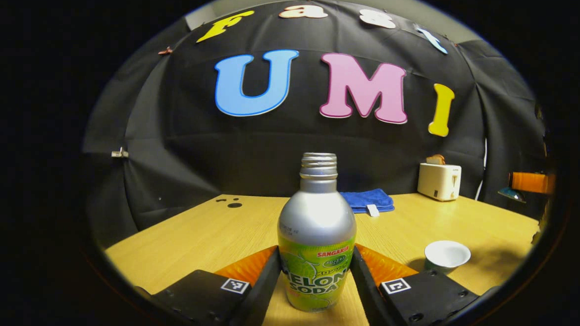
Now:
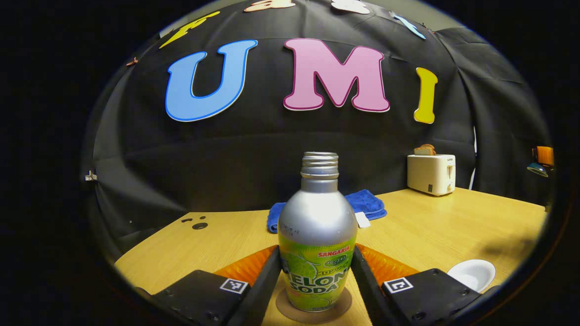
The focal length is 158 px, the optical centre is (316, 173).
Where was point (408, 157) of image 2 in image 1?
[421, 164]
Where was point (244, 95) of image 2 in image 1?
[288, 100]
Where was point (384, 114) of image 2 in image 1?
[402, 125]
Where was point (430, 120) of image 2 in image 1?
[444, 133]
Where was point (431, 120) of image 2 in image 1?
[444, 133]
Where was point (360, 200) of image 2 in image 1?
[374, 196]
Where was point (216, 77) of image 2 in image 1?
[264, 81]
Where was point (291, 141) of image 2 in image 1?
[324, 142]
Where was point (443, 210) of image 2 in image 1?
[446, 214]
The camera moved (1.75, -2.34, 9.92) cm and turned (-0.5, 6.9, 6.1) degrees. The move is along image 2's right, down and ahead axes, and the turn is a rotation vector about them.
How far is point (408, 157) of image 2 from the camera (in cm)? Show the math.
Match in image 1: (421, 164)
Lens distortion: too large to triangulate
Estimated depth ≈ 56.4 cm
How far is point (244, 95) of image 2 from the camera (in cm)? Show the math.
Match in image 1: (288, 100)
Lens distortion: too large to triangulate
Estimated depth ≈ 35.2 cm
